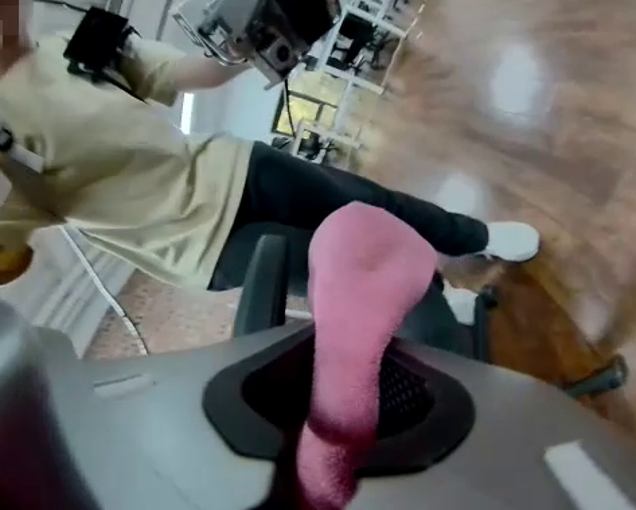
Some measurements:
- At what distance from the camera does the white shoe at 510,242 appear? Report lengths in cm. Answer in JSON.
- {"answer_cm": 40.6}
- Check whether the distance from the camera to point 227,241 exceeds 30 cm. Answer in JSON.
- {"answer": true}
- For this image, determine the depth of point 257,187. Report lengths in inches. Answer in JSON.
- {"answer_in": 14.3}
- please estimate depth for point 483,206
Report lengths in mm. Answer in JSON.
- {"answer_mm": 563}
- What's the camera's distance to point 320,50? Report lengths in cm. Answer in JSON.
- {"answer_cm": 139.0}
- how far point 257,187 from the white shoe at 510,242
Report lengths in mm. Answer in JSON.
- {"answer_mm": 642}
